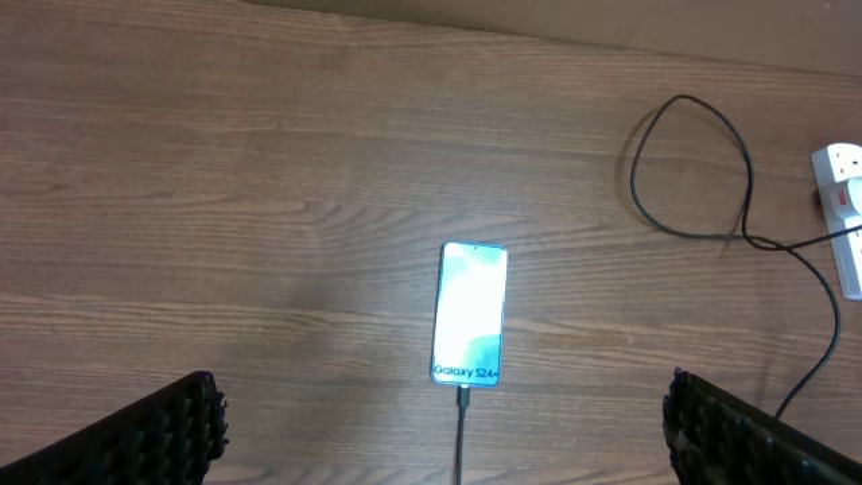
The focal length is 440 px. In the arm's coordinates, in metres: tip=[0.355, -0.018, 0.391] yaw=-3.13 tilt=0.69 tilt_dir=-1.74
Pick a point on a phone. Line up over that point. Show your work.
Phone: pixel (472, 294)
Where the gripper would land: (377, 353)
Error right in the image ~ 0.104 m
Error up in the image ~ 0.066 m
Image right, in the arm's axes = (cos(yaw), sin(yaw)) = (cos(-3.13), sin(-3.13)) = (-1.000, -0.012)
Image up, in the arm's axes = (-sin(yaw), cos(yaw)) = (0.012, -1.000)
Move = error right * image right + error up * image up = 0.104 * (-1.000, -0.012) + 0.066 * (0.012, -1.000) = (-0.103, -0.067) m
New position = tip + move = (0.355, -0.018) + (-0.103, -0.067) = (0.252, -0.085) m
Length of the move = sqrt((-0.103)**2 + (-0.067)**2) = 0.123 m
Lined up already (within 0.02 m)? 0.123 >= 0.02, so no
